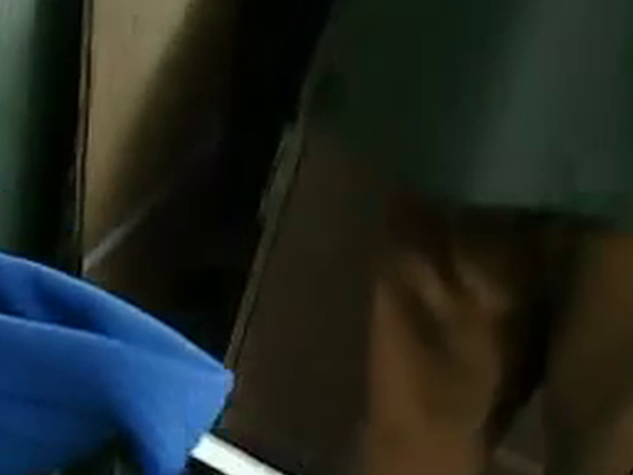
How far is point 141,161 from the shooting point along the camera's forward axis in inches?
85.81

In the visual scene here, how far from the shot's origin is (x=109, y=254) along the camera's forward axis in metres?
2.169

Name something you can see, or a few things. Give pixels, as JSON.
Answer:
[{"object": "person", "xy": [580, 163]}]

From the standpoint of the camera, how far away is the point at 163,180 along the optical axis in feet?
7.575

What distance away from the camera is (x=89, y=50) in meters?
1.873

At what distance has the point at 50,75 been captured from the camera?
183.0 centimetres
